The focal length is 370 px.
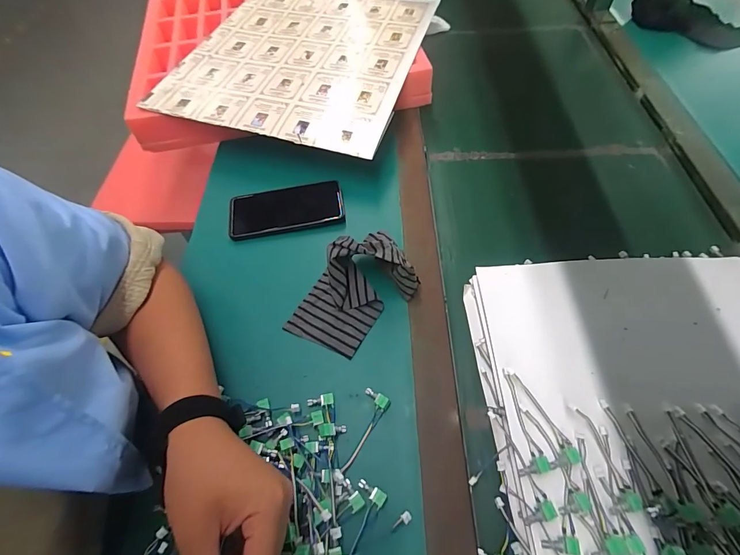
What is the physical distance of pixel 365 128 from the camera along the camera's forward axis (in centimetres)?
56.2

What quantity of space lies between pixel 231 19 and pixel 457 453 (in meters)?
0.861

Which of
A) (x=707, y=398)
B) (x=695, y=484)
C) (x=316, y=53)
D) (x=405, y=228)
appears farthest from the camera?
(x=316, y=53)

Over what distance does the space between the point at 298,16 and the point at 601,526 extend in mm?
909

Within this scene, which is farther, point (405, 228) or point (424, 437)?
point (405, 228)

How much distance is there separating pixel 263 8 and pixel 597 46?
0.719 meters

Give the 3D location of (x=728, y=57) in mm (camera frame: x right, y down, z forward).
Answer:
(752, -461, 785)

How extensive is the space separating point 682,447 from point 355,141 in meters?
0.509

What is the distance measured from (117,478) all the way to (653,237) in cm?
66.6

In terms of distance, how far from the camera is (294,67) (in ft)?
2.116

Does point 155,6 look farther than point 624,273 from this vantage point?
Yes

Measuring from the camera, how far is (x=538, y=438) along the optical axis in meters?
0.348

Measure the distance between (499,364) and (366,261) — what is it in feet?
0.710

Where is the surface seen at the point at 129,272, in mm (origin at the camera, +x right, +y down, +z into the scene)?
(-236, -5, 368)

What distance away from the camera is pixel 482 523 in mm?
357

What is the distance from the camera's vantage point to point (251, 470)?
11.01 inches

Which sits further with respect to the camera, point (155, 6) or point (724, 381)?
point (155, 6)

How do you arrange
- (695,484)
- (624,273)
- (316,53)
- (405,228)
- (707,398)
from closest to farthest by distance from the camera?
(695,484) → (707,398) → (624,273) → (405,228) → (316,53)

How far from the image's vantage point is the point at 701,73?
2.626 feet

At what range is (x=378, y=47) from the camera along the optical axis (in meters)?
0.675

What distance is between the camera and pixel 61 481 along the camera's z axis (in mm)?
240

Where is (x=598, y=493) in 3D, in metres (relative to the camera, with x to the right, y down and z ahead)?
(0.196, 0.185, 0.321)

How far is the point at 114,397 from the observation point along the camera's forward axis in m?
0.310
